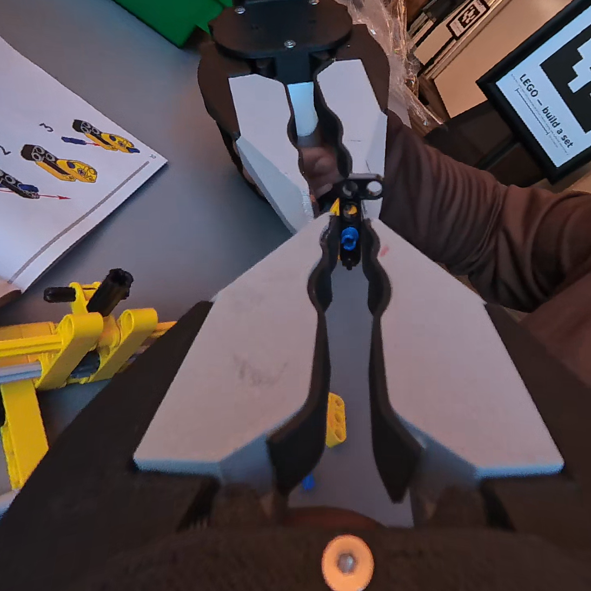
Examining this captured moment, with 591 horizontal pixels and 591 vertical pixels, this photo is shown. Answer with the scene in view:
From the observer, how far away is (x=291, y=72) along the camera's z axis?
21.8 cm

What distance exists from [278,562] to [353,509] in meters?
0.16

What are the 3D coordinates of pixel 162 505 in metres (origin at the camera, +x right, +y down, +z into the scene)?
(-0.017, 0.028, 0.065)

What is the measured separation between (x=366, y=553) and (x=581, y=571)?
0.02m

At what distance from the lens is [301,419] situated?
7.3 centimetres

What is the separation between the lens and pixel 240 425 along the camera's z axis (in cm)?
7.3

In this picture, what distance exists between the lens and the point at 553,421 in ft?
0.22

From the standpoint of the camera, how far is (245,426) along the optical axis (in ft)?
0.24

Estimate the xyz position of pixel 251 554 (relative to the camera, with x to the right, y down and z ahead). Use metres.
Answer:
(-0.005, 0.030, 0.054)

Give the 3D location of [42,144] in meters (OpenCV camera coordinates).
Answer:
(-0.111, -0.069, 0.207)

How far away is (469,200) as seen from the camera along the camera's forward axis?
385mm

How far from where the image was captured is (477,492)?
62 mm

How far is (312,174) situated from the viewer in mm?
260

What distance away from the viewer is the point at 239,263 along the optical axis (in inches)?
9.68
